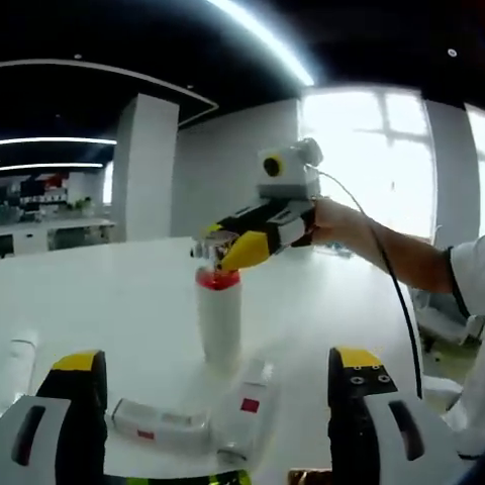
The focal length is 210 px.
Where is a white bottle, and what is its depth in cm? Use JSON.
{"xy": [217, 288], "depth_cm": 21.3}
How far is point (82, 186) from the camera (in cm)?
407.8
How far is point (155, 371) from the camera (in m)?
0.22
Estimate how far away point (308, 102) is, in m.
2.03
